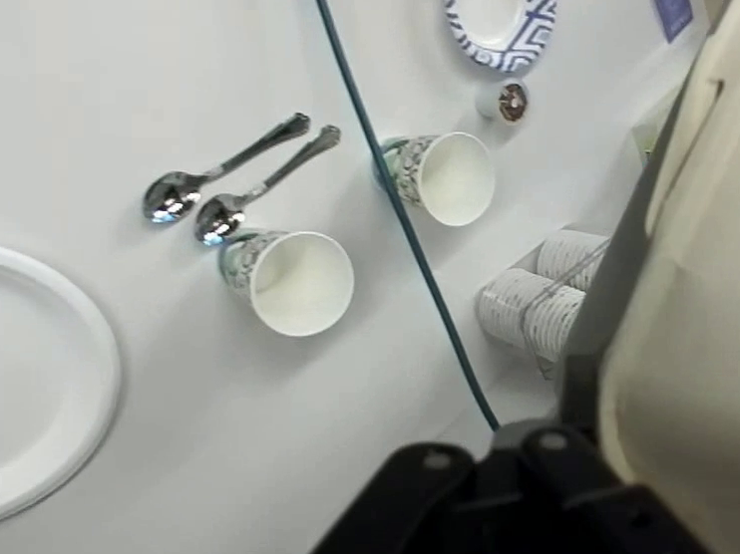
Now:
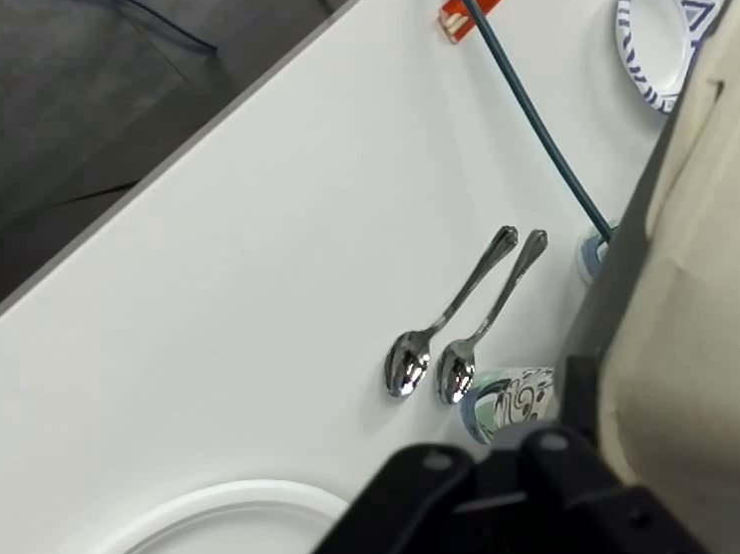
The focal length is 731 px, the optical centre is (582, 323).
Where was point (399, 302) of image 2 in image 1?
[176, 145]
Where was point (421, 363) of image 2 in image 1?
[184, 200]
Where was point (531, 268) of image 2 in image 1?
[320, 155]
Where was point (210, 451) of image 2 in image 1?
out of view
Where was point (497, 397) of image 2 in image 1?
[242, 244]
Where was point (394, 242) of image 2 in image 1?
[182, 94]
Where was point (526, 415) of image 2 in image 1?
[251, 259]
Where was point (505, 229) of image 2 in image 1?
[298, 116]
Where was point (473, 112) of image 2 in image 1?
[287, 8]
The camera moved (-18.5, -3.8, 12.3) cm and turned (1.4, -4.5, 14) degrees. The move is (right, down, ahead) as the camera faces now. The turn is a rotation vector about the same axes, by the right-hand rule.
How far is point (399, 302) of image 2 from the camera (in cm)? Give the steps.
In image 1: (176, 145)
Lens distortion: small
With the camera's turn undone = (176, 145) rotated by (-1.4, 4.5, -14) degrees = (222, 262)
Shift in x = 222 - 399 = -177 px
Pixels from centre = 222 - 582 = -360 px
Depth = (focal length · move right - pixels from centre · move ahead) / shift = (731 · (-18.5) - (-360) · 12.3) / (-177) = (-13523.5 - (-4428)) / (-177) = -9095.5 / (-177) = 51.4 cm
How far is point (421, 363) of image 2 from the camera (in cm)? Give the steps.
In image 1: (184, 200)
Lens distortion: small
With the camera's turn undone = (184, 200) rotated by (-1.4, 4.5, -14) degrees = (241, 311)
Shift in x = 241 - 421 = -180 px
Pixels from centre = 241 - 582 = -341 px
Depth = (focal length · move right - pixels from centre · move ahead) / shift = (731 · (-18.5) - (-341) · 12.3) / (-180) = (-13523.5 - (-4194.3)) / (-180) = -9329.2 / (-180) = 51.8 cm
